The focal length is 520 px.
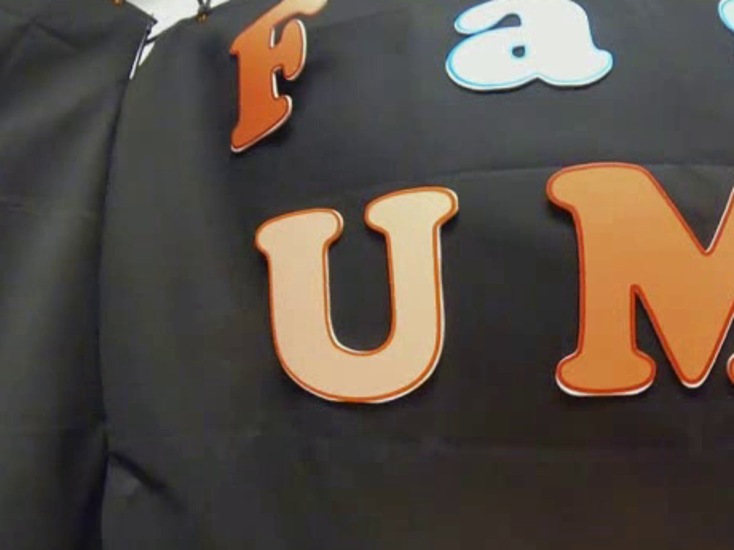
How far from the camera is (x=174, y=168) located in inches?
34.08

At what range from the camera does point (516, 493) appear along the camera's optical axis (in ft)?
1.870

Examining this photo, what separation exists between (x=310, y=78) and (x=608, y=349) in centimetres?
66.8

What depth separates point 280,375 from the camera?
73.3 centimetres

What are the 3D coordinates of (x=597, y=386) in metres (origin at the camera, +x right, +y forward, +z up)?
(0.278, 0.556, -0.145)

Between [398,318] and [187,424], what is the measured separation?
1.273 ft

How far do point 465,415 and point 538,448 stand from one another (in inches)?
4.17

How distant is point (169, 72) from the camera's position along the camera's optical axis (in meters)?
0.941

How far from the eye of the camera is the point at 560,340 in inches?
23.08

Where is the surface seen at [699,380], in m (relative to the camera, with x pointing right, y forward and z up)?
(0.400, 0.509, -0.126)

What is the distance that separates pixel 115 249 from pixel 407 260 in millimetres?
533

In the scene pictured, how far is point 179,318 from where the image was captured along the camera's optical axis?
784 millimetres

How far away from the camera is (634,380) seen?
541 millimetres

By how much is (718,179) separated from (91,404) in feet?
3.305

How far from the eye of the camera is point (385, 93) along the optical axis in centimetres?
74.3

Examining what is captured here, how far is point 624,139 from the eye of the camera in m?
0.599

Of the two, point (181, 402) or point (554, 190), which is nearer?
point (554, 190)

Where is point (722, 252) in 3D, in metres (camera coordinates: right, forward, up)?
(0.428, 0.522, 0.056)

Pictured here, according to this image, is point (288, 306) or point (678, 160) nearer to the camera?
point (678, 160)

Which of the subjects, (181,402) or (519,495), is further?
(181,402)

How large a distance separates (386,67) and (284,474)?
721 mm
